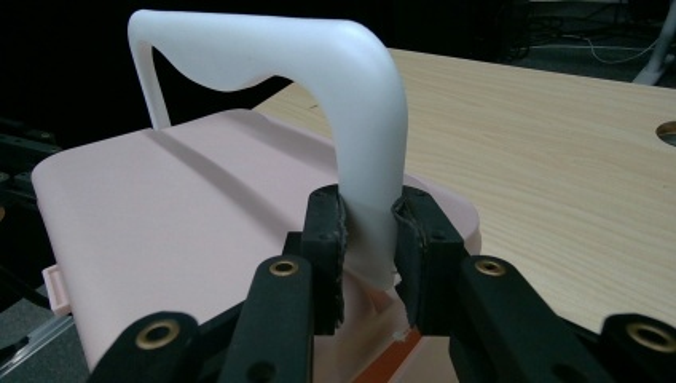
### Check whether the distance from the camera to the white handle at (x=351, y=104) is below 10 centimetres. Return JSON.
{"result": true}

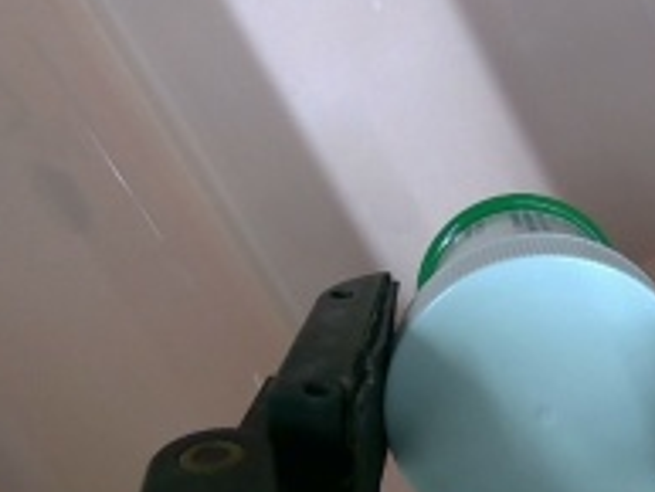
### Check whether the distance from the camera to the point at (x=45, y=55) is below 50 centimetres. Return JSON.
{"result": true}

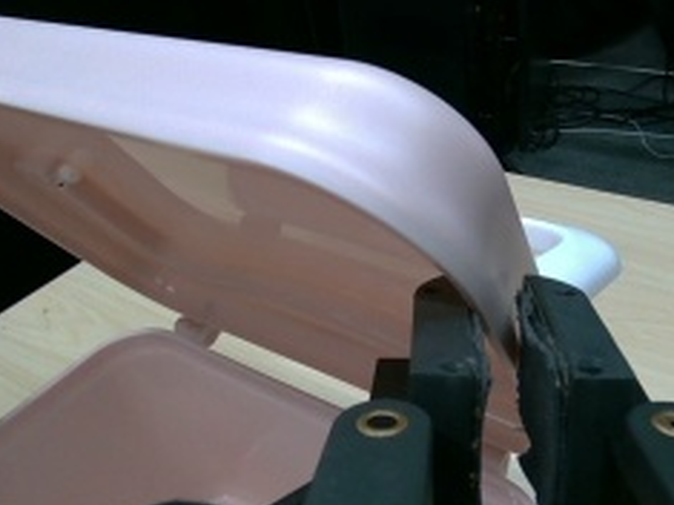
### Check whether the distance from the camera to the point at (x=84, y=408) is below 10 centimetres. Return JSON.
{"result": false}

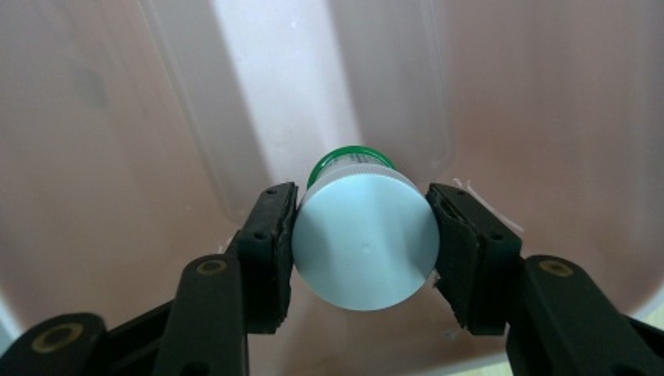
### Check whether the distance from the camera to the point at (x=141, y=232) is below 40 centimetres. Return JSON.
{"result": true}

